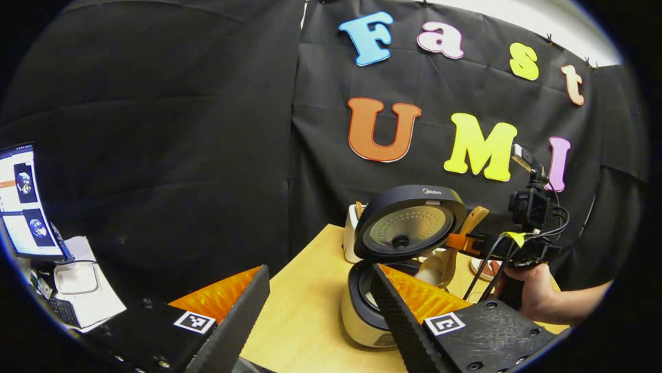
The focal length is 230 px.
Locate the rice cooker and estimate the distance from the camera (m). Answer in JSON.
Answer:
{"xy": [372, 310], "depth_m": 0.347}

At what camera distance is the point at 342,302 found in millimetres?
450

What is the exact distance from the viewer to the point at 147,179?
0.50 meters

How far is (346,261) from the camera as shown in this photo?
2.268 ft

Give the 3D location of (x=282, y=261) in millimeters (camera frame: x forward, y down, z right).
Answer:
(1122, 464, -259)

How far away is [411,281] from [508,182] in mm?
981

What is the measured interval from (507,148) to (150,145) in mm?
1343

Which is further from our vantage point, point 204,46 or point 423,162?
point 423,162

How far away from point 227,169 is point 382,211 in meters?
0.61

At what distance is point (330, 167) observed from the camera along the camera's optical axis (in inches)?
38.13

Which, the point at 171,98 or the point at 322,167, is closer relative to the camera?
the point at 171,98

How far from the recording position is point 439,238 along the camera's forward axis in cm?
44.8

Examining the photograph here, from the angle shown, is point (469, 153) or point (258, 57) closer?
point (258, 57)

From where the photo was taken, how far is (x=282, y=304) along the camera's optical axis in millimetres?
473

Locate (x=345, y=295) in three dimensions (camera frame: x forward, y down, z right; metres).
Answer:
(0.423, 0.266, 0.032)

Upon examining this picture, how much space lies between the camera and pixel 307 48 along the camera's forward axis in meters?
0.82

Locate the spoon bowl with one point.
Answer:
[434,266]

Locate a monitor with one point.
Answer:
(19, 200)

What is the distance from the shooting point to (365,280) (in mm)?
431

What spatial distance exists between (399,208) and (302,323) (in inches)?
14.69
